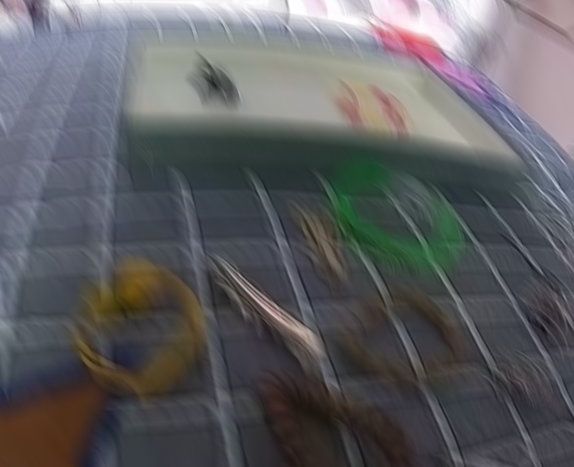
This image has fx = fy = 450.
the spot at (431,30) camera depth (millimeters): 1869
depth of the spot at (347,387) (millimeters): 171
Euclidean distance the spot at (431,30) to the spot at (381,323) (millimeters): 2039
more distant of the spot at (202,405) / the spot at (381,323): spot at (381,323)
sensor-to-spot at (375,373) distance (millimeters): 175
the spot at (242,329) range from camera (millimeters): 182
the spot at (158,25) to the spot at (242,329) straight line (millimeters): 482
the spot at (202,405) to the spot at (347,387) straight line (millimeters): 58
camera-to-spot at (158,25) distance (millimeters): 523
